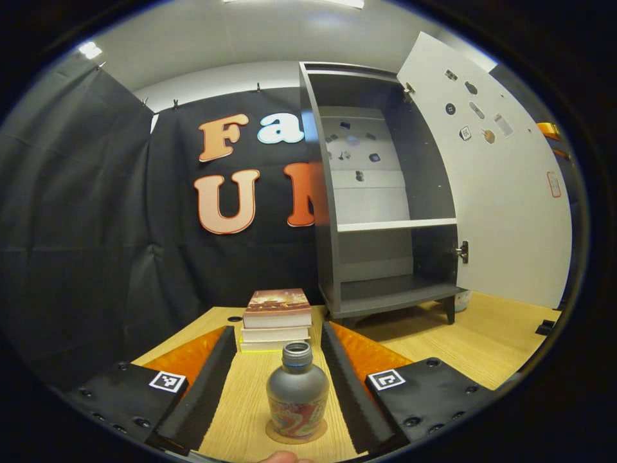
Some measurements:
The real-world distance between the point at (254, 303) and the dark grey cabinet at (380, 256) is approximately 0.44 m.
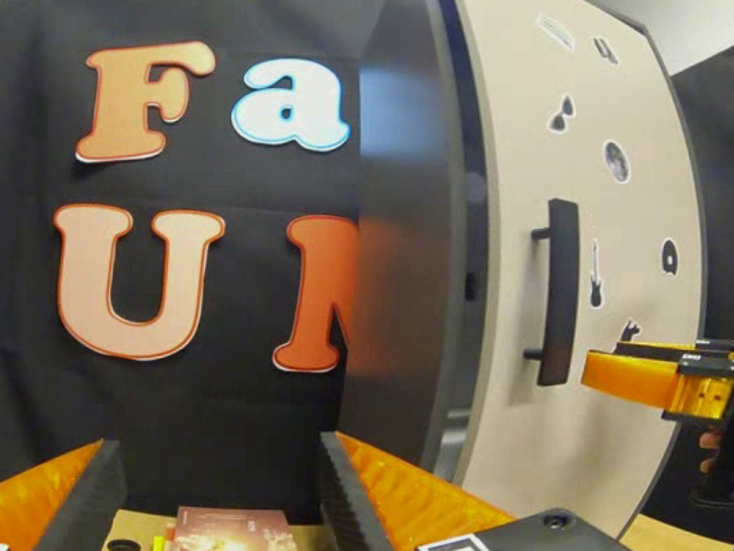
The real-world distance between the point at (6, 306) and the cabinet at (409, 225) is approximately 0.72 m.
